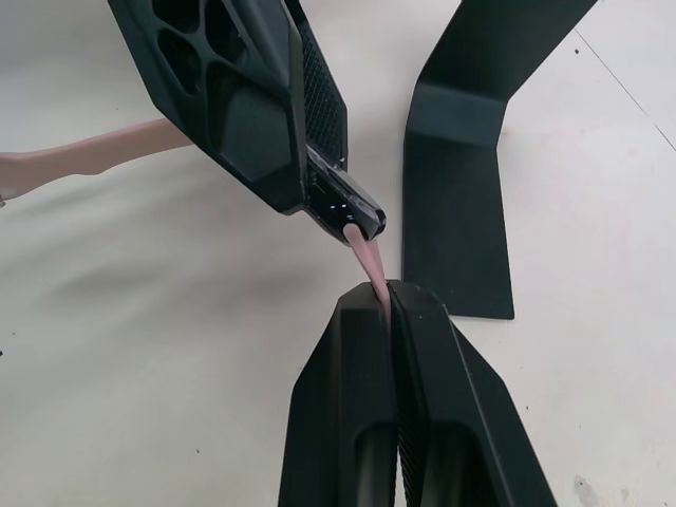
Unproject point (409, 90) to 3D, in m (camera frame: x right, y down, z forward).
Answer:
(0.041, -0.092, 0.232)

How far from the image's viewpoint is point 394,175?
20.9 centimetres

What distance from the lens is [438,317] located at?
0.073 meters

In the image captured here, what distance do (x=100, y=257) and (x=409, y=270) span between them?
12.9cm

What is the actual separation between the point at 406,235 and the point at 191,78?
139 mm

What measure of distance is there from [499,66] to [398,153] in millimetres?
65

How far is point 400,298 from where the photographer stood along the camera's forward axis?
0.262 ft

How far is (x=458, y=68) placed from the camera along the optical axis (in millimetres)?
206

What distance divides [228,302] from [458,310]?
10.1 cm

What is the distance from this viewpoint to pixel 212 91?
0.068 meters

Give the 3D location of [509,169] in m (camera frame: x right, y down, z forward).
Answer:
(0.095, -0.046, 0.226)

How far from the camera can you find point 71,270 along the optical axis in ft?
0.523

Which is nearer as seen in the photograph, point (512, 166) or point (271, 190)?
point (271, 190)

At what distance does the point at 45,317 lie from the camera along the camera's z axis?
0.152 m

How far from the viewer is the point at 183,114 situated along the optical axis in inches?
2.80

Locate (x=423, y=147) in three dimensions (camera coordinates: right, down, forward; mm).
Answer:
(45, -55, 214)

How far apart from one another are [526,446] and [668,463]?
18.3 centimetres

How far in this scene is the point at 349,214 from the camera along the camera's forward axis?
0.093 m

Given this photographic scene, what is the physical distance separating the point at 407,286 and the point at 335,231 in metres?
0.021

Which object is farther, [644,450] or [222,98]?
[644,450]

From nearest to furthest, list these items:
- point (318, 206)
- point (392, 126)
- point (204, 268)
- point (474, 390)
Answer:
point (474, 390), point (318, 206), point (204, 268), point (392, 126)

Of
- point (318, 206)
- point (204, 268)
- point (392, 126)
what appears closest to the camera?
point (318, 206)

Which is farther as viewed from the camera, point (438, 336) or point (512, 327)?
point (512, 327)
